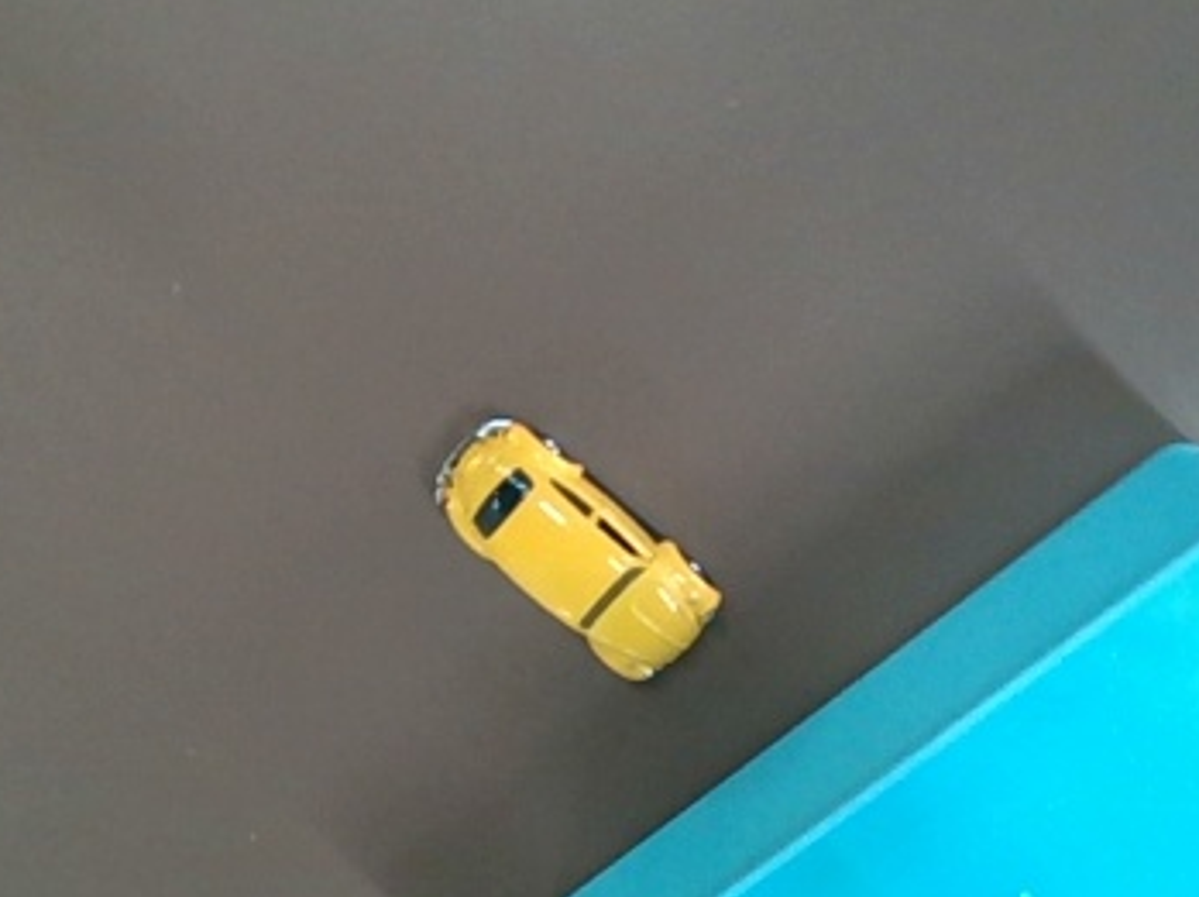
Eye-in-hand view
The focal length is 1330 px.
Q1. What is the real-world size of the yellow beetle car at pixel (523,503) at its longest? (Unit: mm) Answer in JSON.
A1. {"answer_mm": 109}

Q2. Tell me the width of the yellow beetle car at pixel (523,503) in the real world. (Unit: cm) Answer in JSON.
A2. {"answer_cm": 4.3}

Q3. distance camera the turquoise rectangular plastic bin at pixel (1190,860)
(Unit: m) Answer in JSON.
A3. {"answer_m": 0.498}

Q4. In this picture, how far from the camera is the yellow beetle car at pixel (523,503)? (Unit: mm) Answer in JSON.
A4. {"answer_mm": 456}

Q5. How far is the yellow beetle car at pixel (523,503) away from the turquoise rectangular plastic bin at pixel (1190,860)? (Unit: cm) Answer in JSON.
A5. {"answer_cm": 28.8}

